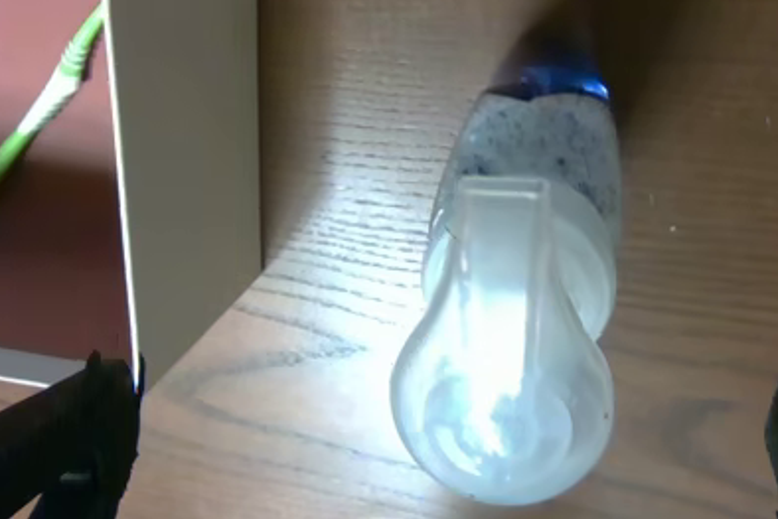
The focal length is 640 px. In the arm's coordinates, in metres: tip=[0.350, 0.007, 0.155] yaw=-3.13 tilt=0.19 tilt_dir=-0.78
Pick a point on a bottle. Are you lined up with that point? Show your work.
Bottle: at (516, 324)
Spot straight below the gripper: (449, 410)
Offset right in the picture ≈ 0.009 m
Offset up in the picture ≈ 0.016 m
Picture right, in the arm's axes = (cos(yaw), sin(yaw)) = (cos(-3.13), sin(-3.13)) = (-1.000, -0.012)
Picture up, in the arm's axes = (-sin(yaw), cos(yaw)) = (0.012, -1.000)
Move = offset right · picture right + offset up · picture up = 0.009 · (-1.000, -0.012) + 0.016 · (0.012, -1.000) = (-0.009, -0.016) m
Goal = tip + move = (0.350, 0.007) + (-0.009, -0.016) = (0.341, -0.009) m
Length of the move = √((-0.009)² + (-0.016)²) = 0.018 m
Lined up (within 0.02 m)? 0.018 < 0.02, so yes
